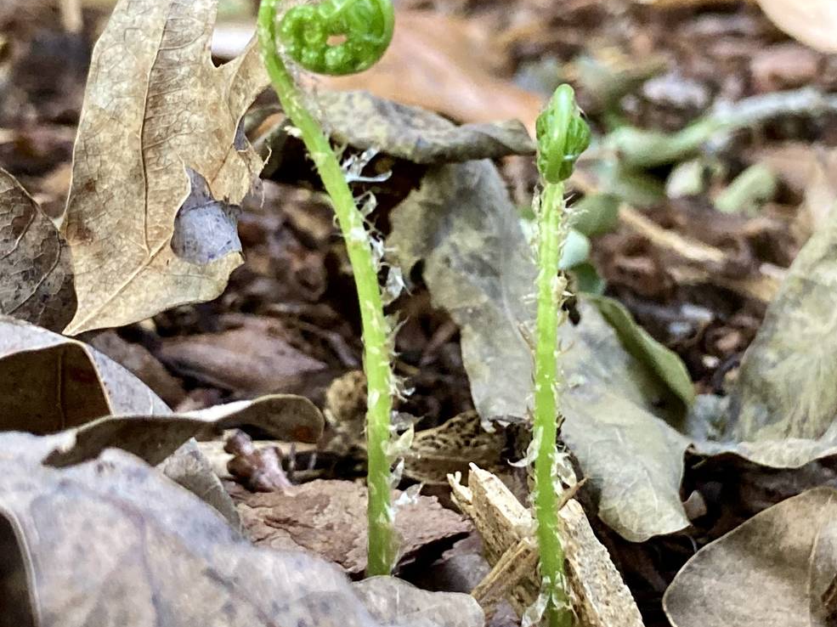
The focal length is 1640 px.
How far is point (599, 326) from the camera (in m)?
0.29
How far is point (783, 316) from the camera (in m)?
0.29
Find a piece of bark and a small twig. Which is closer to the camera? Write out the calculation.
Piece of bark: pixel (342, 522), depth ≈ 23.3 cm
Small twig: pixel (513, 565), depth ≈ 21.0 cm
Compare the depths: 21.0 < 23.3
Answer: small twig
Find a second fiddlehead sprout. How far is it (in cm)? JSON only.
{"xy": [548, 306], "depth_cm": 20.3}
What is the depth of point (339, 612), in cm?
18.0
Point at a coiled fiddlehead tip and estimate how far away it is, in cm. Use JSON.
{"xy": [334, 18], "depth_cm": 20.5}
